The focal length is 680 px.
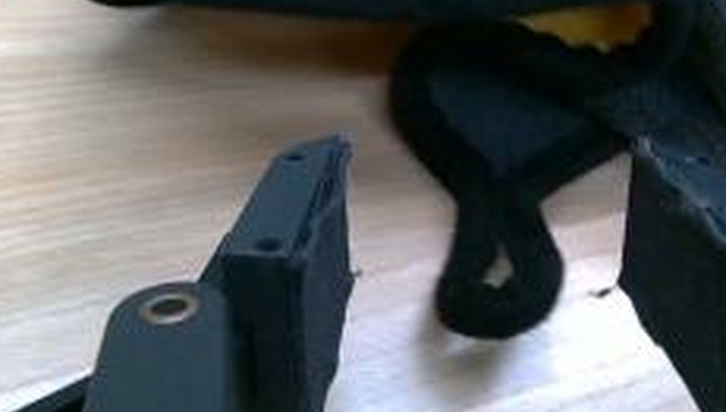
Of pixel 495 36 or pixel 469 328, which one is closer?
pixel 469 328

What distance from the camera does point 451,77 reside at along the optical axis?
0.171 m

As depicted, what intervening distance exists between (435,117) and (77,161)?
3.16 inches

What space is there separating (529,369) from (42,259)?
0.097m

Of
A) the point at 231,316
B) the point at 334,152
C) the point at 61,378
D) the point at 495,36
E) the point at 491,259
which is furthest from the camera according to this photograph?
the point at 495,36

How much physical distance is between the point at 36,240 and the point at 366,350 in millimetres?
67

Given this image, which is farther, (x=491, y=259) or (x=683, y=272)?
(x=491, y=259)

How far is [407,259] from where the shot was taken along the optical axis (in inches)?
5.72

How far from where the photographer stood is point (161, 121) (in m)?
0.158

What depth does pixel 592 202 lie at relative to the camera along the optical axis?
0.160 m

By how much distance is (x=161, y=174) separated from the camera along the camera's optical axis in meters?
0.150

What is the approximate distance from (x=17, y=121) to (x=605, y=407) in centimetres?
13.7

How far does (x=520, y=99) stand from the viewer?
0.170 metres

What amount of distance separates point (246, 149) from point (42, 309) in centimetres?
5.2

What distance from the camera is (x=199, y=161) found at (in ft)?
0.502

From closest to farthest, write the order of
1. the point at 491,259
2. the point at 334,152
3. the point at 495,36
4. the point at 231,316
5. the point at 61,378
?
the point at 231,316 < the point at 334,152 < the point at 61,378 < the point at 491,259 < the point at 495,36

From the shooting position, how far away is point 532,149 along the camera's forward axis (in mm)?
163

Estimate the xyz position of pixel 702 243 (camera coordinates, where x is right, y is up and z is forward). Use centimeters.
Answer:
(4.0, -0.4, 7.7)

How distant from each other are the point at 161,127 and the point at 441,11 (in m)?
0.068

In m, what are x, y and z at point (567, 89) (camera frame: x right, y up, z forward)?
(0.052, 0.029, 0.167)

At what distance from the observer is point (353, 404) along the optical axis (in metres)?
0.127

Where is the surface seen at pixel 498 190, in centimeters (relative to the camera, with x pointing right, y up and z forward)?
(3.1, 0.4, 15.4)

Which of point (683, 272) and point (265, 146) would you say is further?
point (265, 146)
